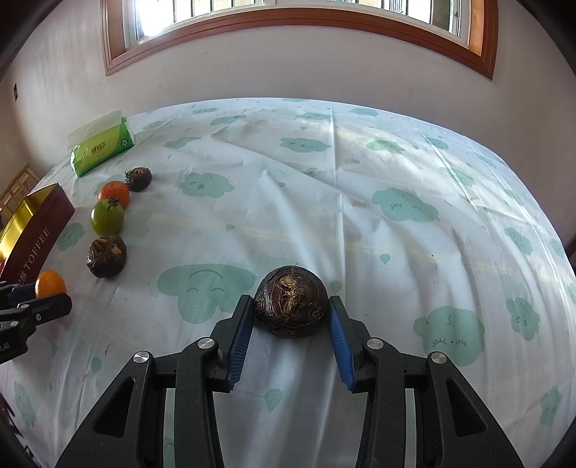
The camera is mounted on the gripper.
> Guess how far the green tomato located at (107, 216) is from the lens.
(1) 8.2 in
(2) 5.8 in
(2)
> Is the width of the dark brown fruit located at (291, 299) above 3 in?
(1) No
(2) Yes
(1)
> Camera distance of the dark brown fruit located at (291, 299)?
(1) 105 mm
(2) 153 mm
(1)
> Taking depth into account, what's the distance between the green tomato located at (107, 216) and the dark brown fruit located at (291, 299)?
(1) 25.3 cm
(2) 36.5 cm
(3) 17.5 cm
(3)
